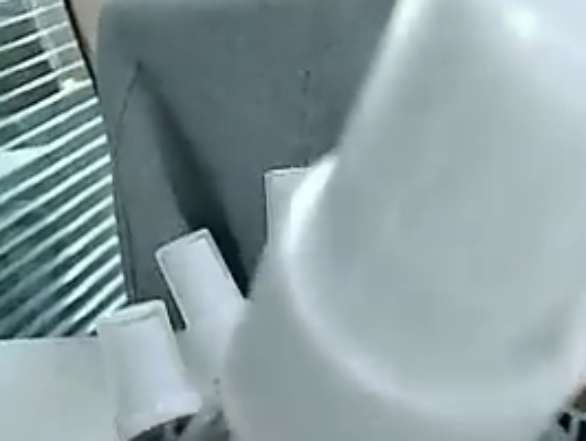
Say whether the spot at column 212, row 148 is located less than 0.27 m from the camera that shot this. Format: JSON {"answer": false}
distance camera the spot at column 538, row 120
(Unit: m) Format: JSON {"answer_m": 0.069}
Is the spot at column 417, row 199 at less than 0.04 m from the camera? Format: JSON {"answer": false}
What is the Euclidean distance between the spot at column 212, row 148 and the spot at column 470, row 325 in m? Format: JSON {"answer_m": 0.483}
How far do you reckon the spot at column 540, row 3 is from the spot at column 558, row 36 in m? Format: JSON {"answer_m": 0.003}
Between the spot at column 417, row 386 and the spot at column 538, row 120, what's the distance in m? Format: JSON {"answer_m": 0.026}
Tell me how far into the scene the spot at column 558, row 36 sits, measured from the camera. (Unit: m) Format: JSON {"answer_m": 0.067}
